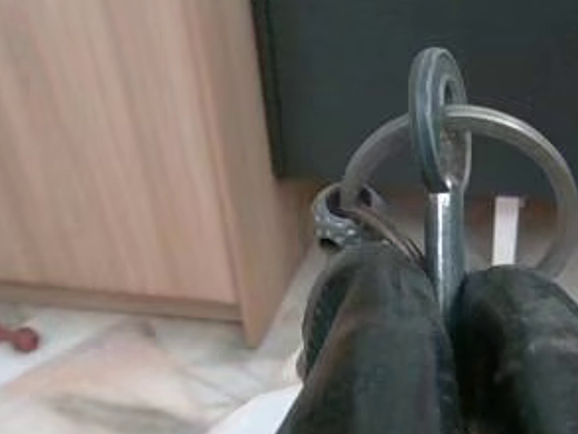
* **true distance the spot at <97, 217> to the keys located at <440, 168>:** 1130 millimetres.
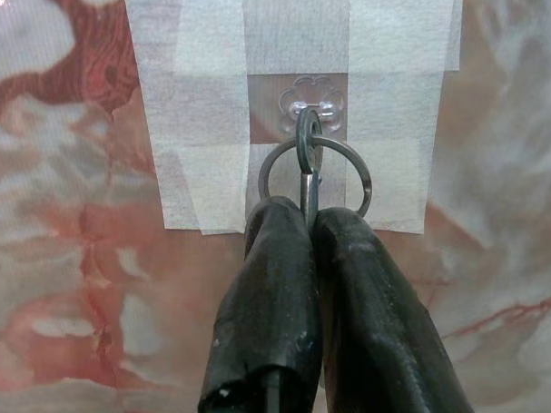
* **true distance the spot at <172, 187> to the key located at <306, 166>:** 51 millimetres.
